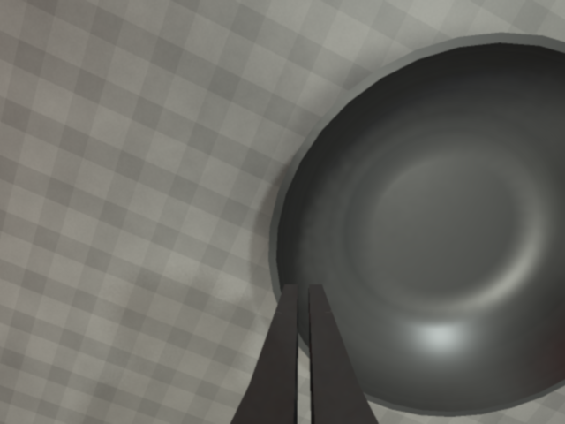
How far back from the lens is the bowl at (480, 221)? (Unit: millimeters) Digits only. 163
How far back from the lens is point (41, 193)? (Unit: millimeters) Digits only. 176
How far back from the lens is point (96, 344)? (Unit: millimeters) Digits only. 199
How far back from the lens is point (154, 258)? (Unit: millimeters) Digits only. 182
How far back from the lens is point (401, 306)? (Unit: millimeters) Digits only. 177
